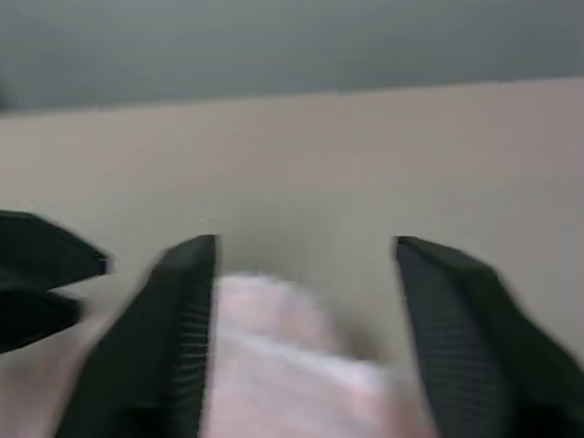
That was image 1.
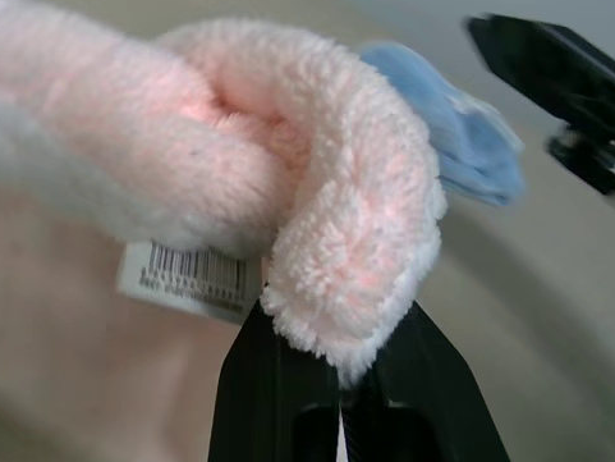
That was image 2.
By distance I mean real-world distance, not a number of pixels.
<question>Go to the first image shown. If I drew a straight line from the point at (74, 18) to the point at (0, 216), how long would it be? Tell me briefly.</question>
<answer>roughly 75.3 cm</answer>
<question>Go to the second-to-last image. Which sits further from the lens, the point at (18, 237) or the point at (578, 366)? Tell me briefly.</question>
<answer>That would be the point at (18, 237).</answer>
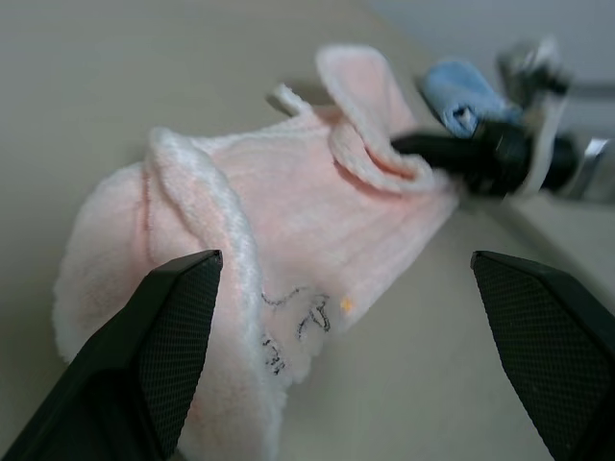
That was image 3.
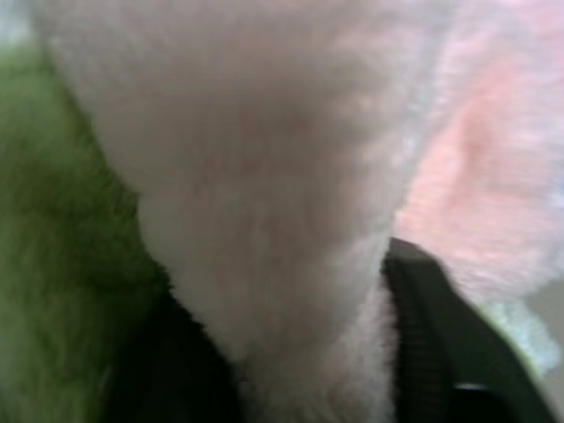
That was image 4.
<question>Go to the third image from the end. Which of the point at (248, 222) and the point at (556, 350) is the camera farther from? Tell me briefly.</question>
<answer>The point at (556, 350) lies farther out.</answer>
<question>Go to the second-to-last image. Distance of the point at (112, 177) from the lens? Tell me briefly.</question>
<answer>Roughly 14.9 cm.</answer>
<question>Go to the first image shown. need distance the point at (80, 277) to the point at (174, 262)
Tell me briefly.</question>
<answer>Around 11.2 cm, point to point.</answer>
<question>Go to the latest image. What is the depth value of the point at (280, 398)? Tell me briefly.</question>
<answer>The camera is 6.4 cm from the point at (280, 398).</answer>
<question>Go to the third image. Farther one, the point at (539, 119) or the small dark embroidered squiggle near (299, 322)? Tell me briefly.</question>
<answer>I'd go with the point at (539, 119).</answer>
